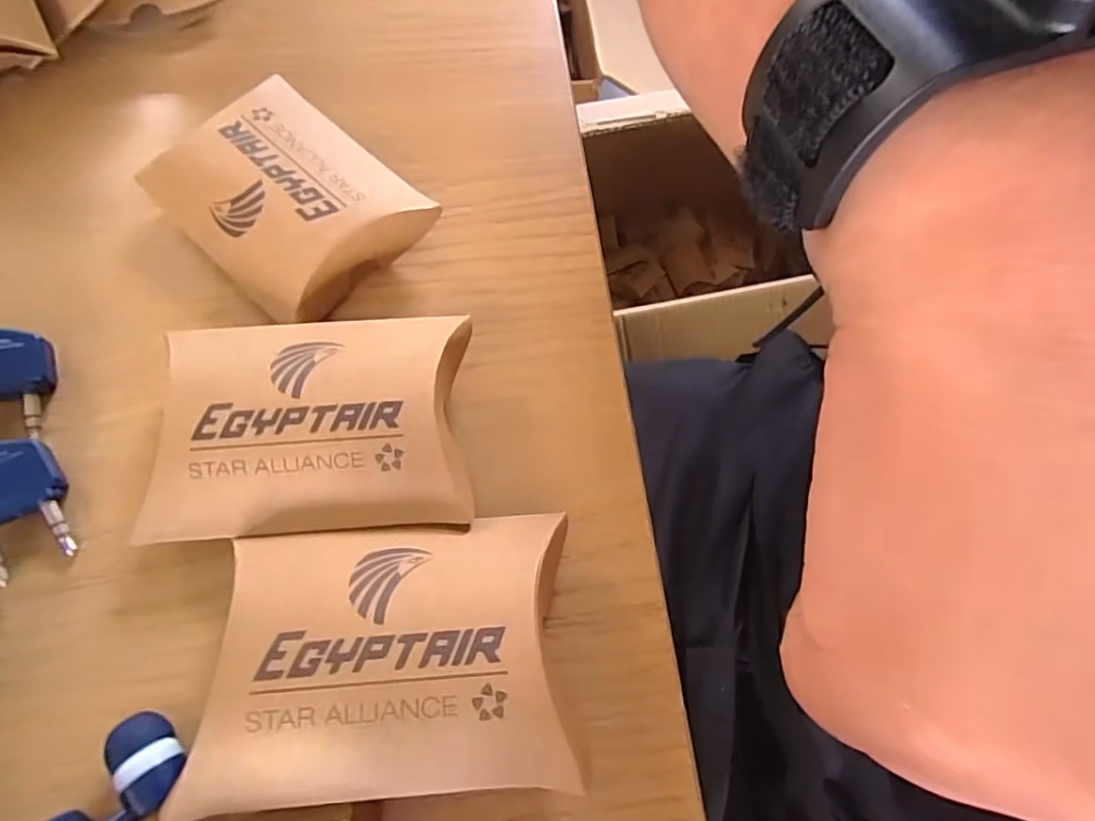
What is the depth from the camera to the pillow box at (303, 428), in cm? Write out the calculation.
Edge pixels: (136, 521), (473, 500)
Actual size parallel to the image plane: about 8.4 cm
Size in the image = sqrt((473 - 136)^2 + (521 - 500)^2) = 338 px
Focal length: about 570 px
Depth = focal length * actual size / size in the image = 570 * 8.4 / 338 = 14.2 cm
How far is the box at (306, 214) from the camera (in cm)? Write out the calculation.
Edge pixels: (207, 120), (366, 275)
Actual size parallel to the image plane: about 6.6 cm
Size in the image = sqrt((366 - 207)^2 + (275 - 120)^2) = 222 px
Depth = focal length * actual size / size in the image = 570 * 6.6 / 222 = 16.9 cm
